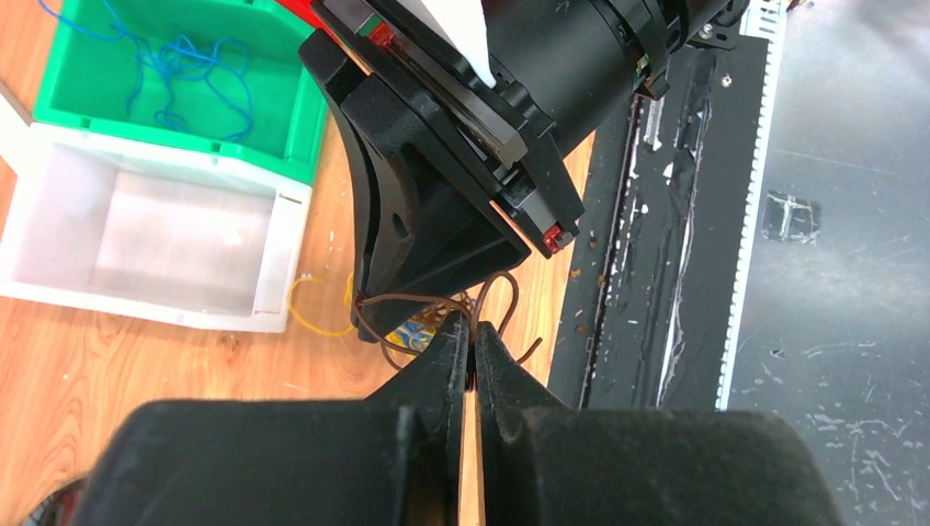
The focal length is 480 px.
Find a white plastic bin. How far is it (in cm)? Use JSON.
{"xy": [152, 235], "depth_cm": 39.8}
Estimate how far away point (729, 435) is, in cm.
3.4
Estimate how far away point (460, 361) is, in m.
0.111
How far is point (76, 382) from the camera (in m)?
0.385
